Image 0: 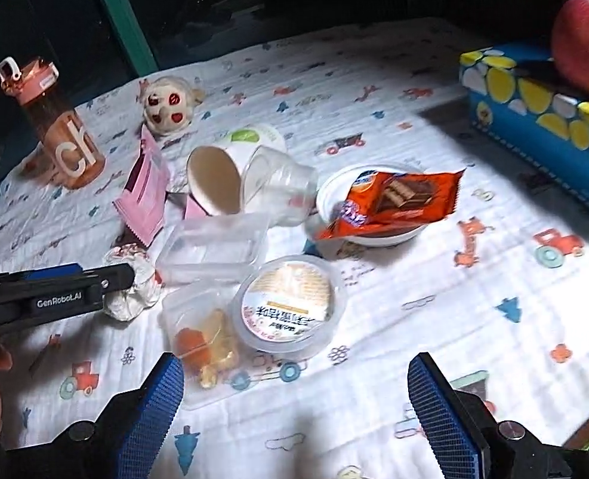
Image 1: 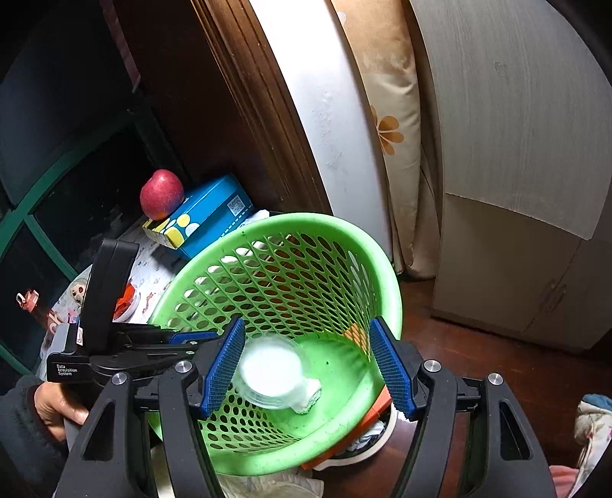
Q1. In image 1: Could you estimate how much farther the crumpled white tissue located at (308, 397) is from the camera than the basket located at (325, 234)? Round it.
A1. Approximately 0.05 metres.

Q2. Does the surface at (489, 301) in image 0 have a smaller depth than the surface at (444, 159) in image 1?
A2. Yes.

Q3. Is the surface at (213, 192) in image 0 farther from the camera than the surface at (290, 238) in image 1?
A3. Yes.

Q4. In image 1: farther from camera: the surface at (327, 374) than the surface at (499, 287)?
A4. No.

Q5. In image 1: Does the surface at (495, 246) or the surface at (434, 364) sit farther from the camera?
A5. The surface at (495, 246).

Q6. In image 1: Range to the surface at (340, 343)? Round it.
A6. Approximately 0.39 metres.

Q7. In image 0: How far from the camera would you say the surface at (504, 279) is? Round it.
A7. Approximately 0.21 metres.

